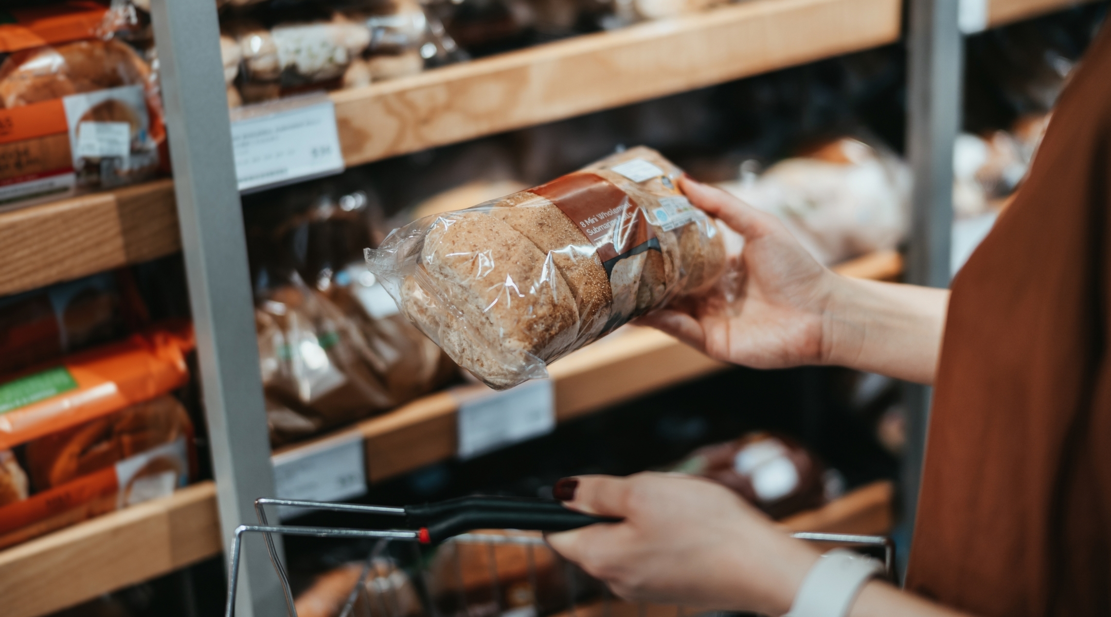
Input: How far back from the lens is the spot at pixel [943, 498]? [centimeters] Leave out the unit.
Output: 74.2
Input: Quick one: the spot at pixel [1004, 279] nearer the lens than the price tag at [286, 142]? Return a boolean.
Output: True
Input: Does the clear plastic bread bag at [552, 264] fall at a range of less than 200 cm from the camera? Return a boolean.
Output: True
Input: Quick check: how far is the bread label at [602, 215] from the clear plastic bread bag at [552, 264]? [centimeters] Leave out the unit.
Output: 5.5
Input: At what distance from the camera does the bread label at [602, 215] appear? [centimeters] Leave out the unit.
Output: 81.2
